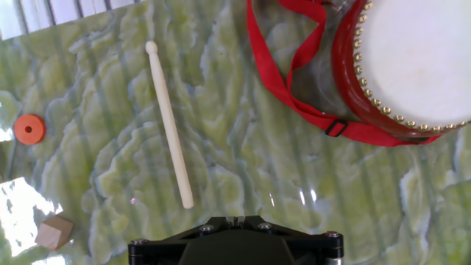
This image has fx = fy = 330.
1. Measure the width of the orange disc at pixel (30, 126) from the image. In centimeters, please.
Approx. 4.4 cm
